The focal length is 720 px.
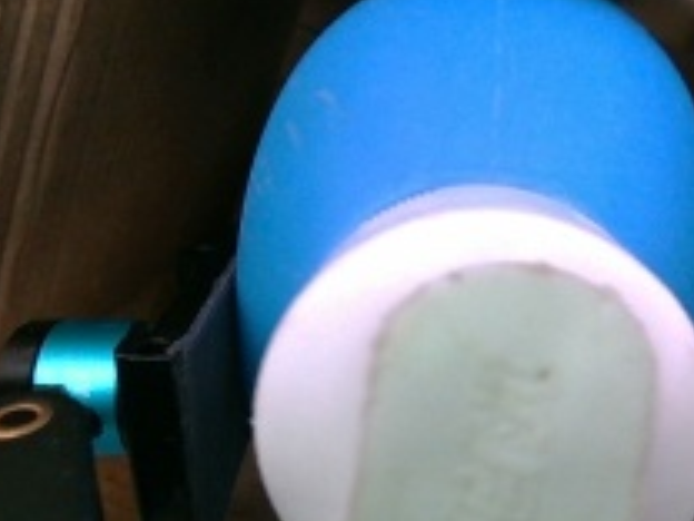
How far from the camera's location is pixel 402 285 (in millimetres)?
61

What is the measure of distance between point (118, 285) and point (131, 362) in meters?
0.074

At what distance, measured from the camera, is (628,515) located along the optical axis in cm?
6.3

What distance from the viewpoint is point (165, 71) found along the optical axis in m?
0.132

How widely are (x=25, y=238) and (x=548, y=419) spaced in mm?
75

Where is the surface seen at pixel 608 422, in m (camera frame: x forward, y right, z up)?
(0.061, 0.023, -0.014)

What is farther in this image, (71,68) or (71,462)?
(71,68)

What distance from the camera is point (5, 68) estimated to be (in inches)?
3.29

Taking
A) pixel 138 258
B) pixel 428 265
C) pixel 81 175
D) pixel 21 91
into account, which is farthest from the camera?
pixel 138 258

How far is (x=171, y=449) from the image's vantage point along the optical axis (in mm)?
80

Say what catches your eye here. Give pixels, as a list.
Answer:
- blue bottle (485, 151)

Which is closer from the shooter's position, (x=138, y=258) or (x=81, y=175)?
(x=81, y=175)

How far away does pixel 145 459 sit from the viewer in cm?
8.0

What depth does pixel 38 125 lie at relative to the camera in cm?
9.5

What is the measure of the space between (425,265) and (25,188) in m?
0.062

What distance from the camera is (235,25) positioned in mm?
162

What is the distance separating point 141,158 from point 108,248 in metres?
0.018

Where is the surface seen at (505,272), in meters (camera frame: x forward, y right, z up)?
(0.059, 0.013, -0.001)
